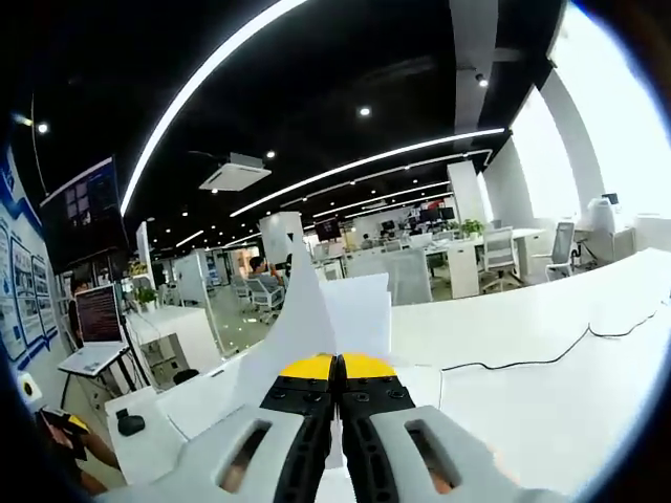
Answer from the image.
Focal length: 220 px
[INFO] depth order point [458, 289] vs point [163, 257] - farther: point [163, 257]
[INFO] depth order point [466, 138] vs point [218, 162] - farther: point [466, 138]
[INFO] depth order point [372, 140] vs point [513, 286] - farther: point [372, 140]
